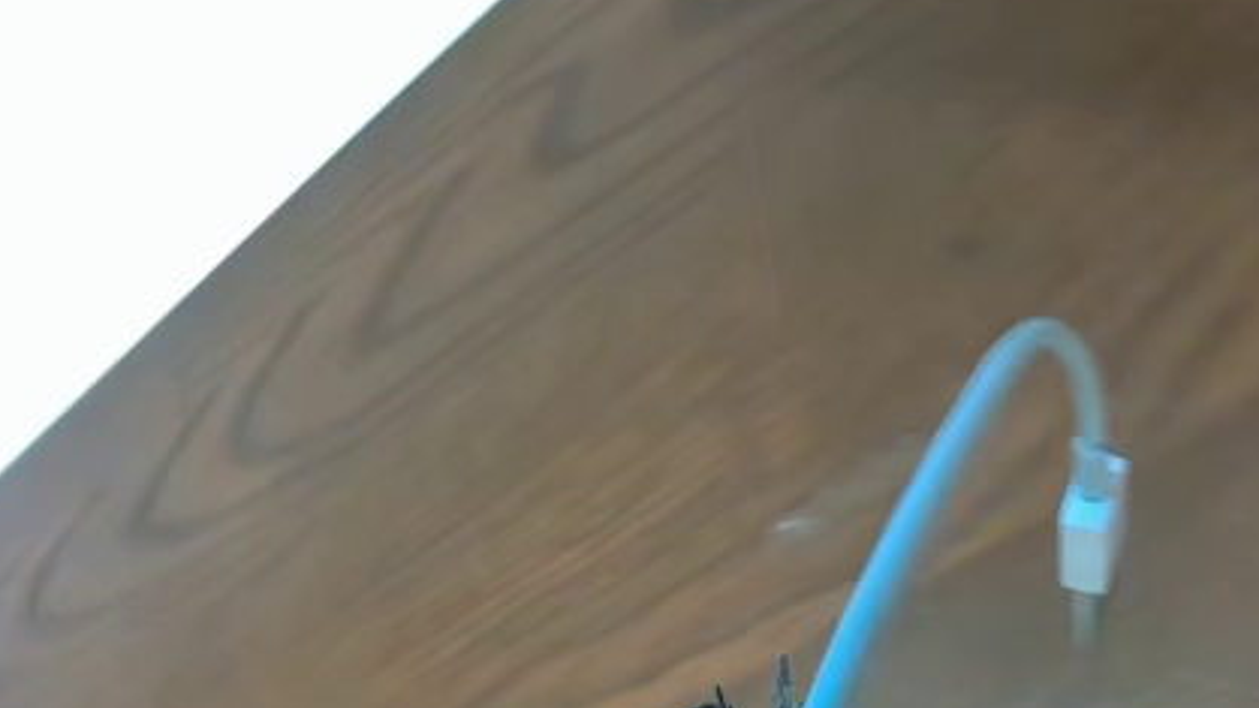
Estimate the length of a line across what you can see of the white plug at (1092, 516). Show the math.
True size ~ 5.0 cm
Edge pixels: (1076, 593), (1107, 451)
Size in pixels = sqrt((1107 - 1076)**2 + (593 - 451)**2) = 145 px
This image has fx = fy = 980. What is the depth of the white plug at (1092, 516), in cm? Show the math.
Depth = focal length * true size / size in pixels = 980 * 5.0 / 145 = 33.8 cm
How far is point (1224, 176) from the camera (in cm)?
33.6
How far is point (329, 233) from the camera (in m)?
0.52
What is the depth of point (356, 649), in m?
0.48
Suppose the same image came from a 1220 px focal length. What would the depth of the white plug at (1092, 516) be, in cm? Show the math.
Depth = focal length * true size / size in pixels = 1220 * 5.0 / 145 = 42.1 cm
